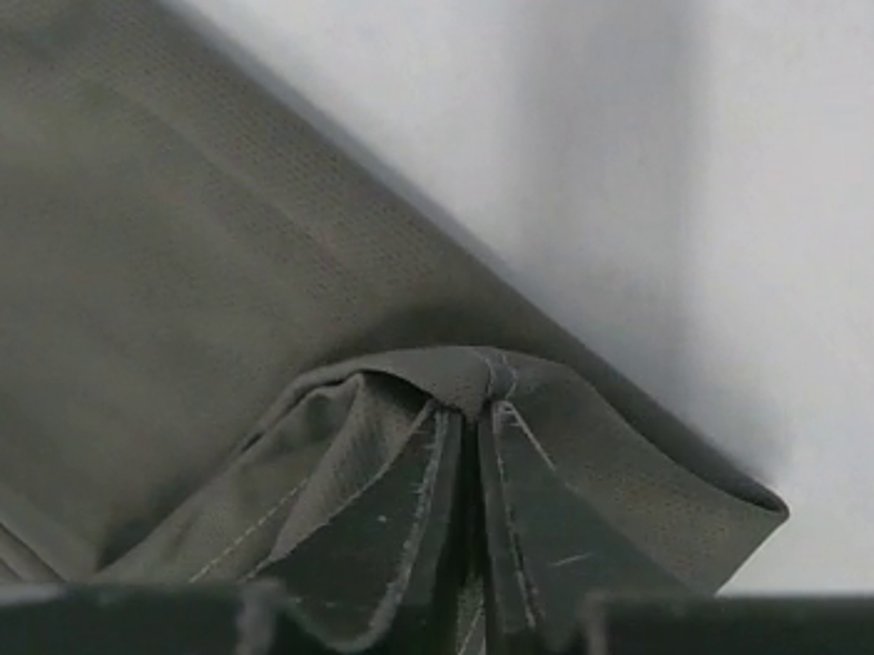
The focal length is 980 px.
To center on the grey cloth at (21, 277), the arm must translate left.
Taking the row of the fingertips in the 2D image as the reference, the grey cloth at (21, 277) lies above it.
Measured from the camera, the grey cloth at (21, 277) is 19.8 cm away.
